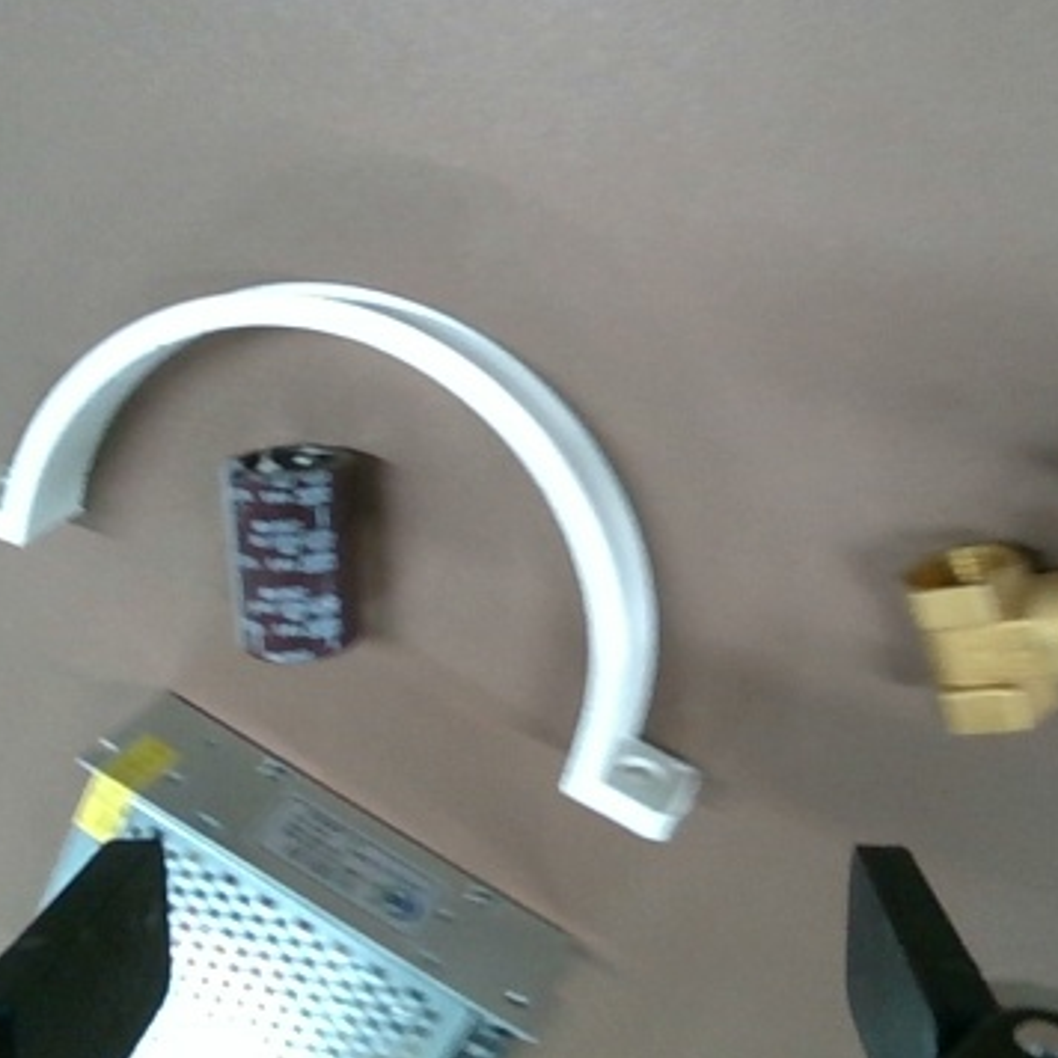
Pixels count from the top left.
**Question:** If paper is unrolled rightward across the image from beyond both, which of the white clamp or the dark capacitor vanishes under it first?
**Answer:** the dark capacitor

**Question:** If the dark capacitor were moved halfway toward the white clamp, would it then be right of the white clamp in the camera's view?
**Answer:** no

